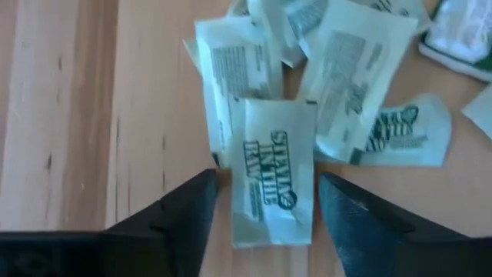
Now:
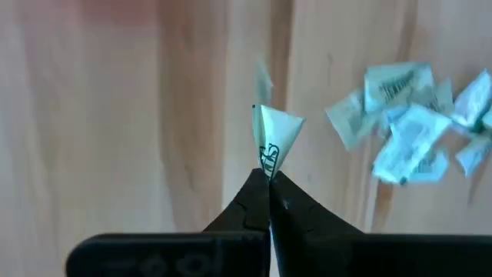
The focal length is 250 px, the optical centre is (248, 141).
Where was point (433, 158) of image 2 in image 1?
[417, 117]
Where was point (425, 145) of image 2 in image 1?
[381, 79]
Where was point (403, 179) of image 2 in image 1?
[356, 154]
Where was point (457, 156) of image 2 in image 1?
[469, 113]
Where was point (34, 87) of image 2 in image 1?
out of view
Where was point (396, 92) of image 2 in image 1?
out of view
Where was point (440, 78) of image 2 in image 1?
out of view
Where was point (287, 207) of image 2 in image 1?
on the gripper
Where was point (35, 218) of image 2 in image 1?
out of view
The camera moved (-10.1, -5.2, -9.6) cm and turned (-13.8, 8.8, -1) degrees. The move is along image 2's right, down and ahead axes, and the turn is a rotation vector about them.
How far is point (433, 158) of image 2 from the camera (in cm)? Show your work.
Match in image 1: (417, 117)
Lens distortion: small
Corrected for the turn = (417, 117) rotated by (13.8, -8.8, 1) degrees = (373, 61)
Parallax in y = 61 - 158 = -97 px
Pixels from centre = 61 - 141 = -80 px
Depth = (focal length * move down - pixels from centre * move ahead) / parallax = (250 * (-5.2) - (-80) * (-9.6)) / (-97) = (-1300 - 768) / (-97) = -2068 / (-97) = 21.3 cm
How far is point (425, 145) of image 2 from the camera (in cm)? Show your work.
Match in image 1: (381, 79)
Lens distortion: small
Corrected for the turn = (381, 79) rotated by (13.8, -8.8, 1) degrees = (346, 19)
Parallax in y = 19 - 145 = -126 px
Pixels from centre = 19 - 141 = -122 px
Depth = (focal length * move down - pixels from centre * move ahead) / parallax = (250 * (-5.2) - (-122) * (-9.6)) / (-126) = (-1300 - 1171.2) / (-126) = -2471.2 / (-126) = 19.6 cm
